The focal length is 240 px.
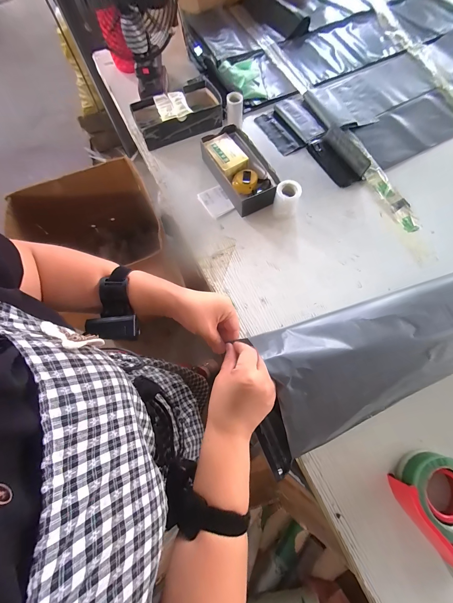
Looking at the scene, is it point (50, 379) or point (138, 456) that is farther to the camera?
point (138, 456)

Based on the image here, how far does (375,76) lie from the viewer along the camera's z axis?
69.9 centimetres

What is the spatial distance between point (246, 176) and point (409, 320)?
436 mm

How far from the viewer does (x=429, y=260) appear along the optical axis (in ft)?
1.725

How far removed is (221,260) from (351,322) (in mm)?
295

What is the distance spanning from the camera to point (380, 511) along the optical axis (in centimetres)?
40.0

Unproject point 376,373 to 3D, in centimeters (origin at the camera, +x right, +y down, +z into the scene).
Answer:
(21.2, 10.1, 34.4)

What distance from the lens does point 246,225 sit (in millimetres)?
566

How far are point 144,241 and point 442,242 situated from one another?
1.353 m

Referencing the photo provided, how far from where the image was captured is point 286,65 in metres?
0.717

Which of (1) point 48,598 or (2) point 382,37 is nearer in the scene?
(1) point 48,598

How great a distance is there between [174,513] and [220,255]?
437 mm

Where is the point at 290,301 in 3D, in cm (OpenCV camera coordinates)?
(13.5, 0.0, 51.0)

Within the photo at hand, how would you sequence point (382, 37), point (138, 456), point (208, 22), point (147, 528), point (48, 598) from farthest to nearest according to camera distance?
point (208, 22) → point (382, 37) → point (138, 456) → point (147, 528) → point (48, 598)

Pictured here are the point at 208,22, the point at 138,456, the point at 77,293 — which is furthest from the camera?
the point at 208,22

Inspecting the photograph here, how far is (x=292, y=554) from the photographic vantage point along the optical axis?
81.5cm

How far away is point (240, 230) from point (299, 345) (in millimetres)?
326

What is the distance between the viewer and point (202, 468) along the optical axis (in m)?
0.279

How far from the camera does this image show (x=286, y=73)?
0.712 metres

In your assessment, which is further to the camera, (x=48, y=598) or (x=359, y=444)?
(x=359, y=444)

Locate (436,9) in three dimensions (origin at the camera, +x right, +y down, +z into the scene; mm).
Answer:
(672, -936, 779)

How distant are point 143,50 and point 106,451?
0.825 m

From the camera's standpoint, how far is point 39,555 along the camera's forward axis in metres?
0.136
